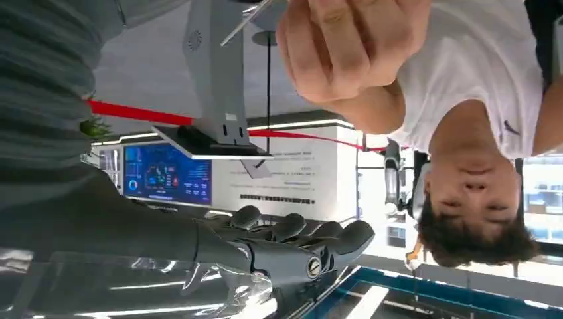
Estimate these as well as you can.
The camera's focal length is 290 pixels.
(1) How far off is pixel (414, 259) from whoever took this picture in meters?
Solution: 1.81 m
